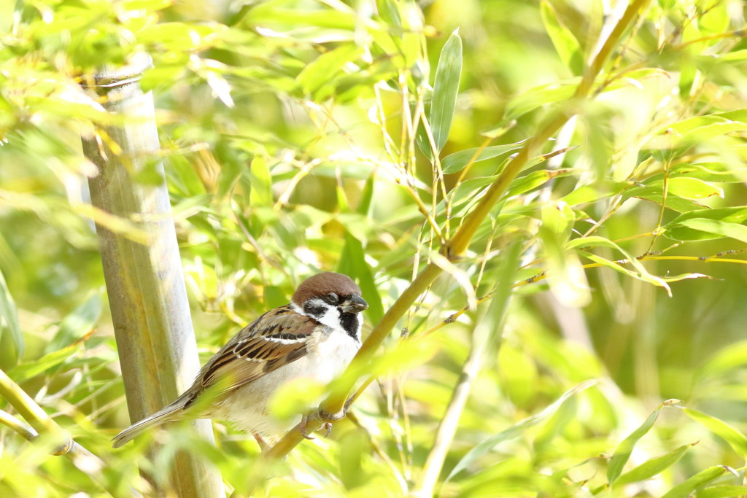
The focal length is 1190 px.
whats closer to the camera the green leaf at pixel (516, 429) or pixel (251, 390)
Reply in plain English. The green leaf at pixel (516, 429) is closer to the camera.
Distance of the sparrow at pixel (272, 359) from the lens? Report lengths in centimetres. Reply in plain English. I'd estimate 58.4 centimeters.
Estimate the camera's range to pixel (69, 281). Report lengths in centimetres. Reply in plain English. It's roughly 66.3 centimeters from the lens.
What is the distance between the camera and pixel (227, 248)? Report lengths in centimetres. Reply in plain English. About 51.4 centimeters from the camera.
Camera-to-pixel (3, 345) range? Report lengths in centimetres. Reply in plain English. It's roughly 49.0 centimeters from the lens.
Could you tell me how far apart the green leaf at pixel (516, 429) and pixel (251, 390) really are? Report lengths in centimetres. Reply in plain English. Around 17.3 centimeters, point to point.
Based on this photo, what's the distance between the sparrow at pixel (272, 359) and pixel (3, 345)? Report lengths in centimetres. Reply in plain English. Roughly 13.9 centimeters in a straight line.
